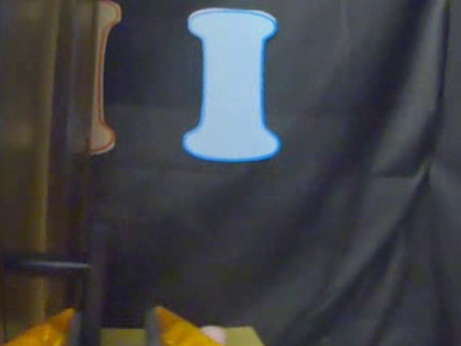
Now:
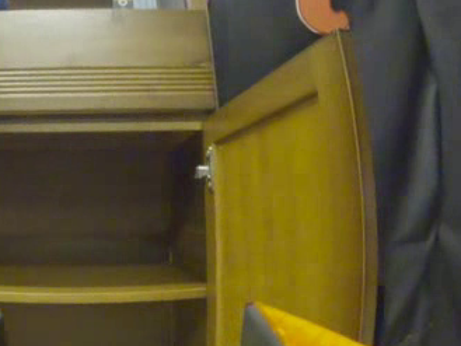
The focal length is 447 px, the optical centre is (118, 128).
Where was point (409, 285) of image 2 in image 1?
[386, 226]
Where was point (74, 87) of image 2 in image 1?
out of view
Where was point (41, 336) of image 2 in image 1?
out of view
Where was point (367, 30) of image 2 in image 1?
out of view
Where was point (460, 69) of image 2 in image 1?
out of view
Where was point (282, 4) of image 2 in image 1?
out of view
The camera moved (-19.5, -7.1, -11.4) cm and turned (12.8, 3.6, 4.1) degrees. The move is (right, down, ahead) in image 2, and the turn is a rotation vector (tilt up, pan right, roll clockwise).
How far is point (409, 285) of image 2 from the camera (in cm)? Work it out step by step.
In image 1: (386, 226)
Lens distortion: too large to triangulate
Depth ≈ 89.3 cm
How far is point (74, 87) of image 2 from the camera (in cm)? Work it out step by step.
In image 1: out of view, so can't triangulate
Depth ≈ 50.0 cm
